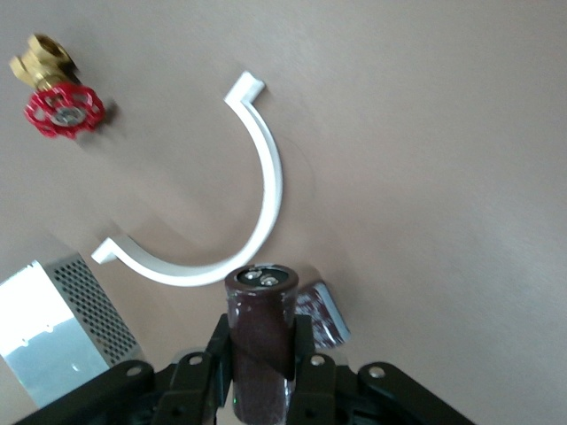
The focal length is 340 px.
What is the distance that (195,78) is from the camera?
0.854 ft

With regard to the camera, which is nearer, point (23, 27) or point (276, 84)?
point (276, 84)

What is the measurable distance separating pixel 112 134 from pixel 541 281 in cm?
34.9

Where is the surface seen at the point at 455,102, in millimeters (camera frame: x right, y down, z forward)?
(115, -77, 231)

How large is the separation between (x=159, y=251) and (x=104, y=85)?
0.143 m

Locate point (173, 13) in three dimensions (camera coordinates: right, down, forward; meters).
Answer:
(-0.084, -0.151, 0.253)

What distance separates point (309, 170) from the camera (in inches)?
10.21

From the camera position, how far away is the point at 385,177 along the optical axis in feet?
0.821

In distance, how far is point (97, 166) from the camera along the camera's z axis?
29.2 cm

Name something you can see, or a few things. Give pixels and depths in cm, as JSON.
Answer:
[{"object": "red-handled valve", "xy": [55, 97], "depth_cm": 23.9}, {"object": "electrolytic capacitor", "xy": [259, 301], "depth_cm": 12.8}, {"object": "white curved clip", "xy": [272, 190], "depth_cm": 24.6}]

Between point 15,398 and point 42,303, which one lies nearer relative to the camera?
point 42,303

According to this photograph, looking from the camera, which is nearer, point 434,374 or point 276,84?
point 276,84

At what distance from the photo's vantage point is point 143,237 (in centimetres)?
29.9

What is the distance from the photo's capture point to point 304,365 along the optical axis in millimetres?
115

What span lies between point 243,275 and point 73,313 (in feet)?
0.717

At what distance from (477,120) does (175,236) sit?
24.6 cm

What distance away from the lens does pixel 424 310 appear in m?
0.265

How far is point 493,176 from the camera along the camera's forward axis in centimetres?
23.6
